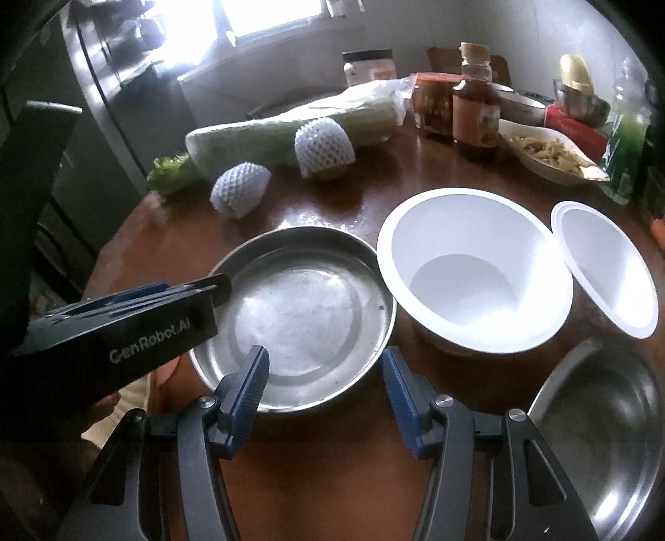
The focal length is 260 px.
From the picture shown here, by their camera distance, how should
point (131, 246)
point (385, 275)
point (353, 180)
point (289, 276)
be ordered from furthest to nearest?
point (131, 246)
point (353, 180)
point (289, 276)
point (385, 275)

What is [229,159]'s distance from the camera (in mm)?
291

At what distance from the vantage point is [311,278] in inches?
7.39

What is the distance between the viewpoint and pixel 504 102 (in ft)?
0.940

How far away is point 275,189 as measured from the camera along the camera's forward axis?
0.285m

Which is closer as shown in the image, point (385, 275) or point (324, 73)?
point (385, 275)

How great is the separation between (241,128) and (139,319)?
0.936ft

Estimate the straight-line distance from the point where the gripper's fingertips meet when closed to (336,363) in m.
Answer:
0.021

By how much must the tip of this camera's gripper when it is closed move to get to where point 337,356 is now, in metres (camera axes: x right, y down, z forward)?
(0.005, 0.006, 0.020)

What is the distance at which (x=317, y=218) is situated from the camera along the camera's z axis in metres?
0.233

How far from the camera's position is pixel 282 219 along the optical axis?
0.244m

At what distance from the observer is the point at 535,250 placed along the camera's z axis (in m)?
0.112

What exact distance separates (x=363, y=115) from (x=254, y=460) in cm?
33.3

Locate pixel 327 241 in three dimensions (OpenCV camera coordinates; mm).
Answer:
(0, -32, 190)

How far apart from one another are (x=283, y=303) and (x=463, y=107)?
0.287m

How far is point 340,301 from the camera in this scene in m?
0.172

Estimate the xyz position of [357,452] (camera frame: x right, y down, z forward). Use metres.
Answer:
(0.016, 0.088, 0.113)

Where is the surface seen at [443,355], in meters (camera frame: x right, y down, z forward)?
(0.067, 0.041, 0.135)

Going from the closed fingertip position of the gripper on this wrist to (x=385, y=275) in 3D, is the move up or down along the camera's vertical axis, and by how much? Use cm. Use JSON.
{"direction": "up", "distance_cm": 4.0}

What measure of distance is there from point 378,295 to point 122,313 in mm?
141

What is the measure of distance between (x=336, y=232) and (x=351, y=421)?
0.126m

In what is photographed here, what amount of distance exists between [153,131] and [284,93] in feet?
2.081

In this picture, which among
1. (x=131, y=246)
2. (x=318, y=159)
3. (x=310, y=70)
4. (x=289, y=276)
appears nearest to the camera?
(x=289, y=276)

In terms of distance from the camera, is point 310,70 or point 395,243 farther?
point 310,70

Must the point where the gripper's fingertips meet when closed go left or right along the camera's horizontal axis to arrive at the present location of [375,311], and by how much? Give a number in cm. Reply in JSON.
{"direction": "right", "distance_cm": 2.9}

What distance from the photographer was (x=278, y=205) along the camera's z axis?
26.2 centimetres
